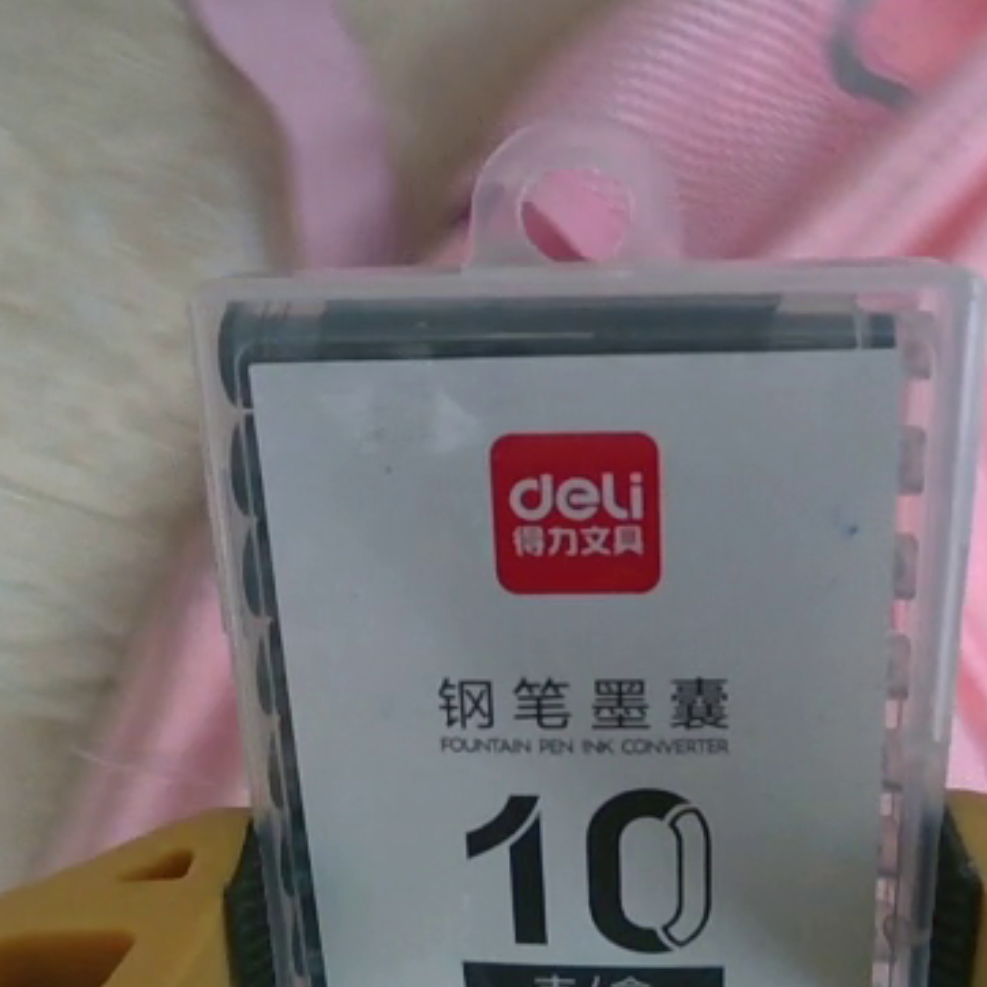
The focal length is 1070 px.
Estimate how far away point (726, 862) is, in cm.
8.0
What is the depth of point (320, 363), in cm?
7.3
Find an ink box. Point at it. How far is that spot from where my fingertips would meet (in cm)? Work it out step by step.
Where the fingertips would meet: at (604, 870), depth ≈ 9.3 cm
Ink box: at (579, 642), depth ≈ 7.7 cm
Ahead = object depth - fingertip depth = 7.7 - 9.3 = -1.6 cm
Right of the fingertips ≈ -0.2 cm
Down from the fingertips ≈ -2.3 cm
Total distance = √(ahead² + right² + down²) = √((-1.6)² + (-0.2)² + (-2.3)²) = 2.8 cm
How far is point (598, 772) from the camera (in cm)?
7.9
